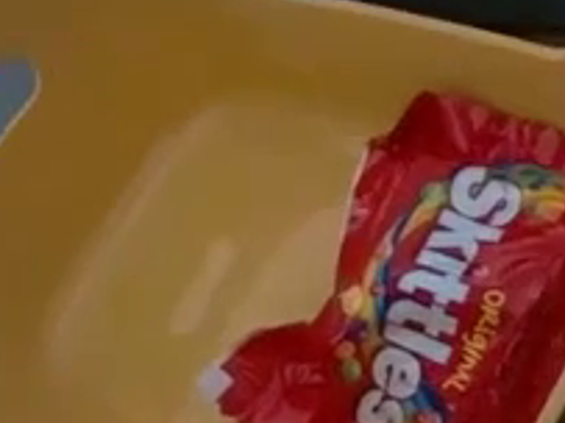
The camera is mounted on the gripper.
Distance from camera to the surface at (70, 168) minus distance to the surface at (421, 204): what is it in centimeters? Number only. 5
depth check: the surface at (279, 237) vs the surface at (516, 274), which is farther surface at (279, 237)
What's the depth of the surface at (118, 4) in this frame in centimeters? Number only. 22
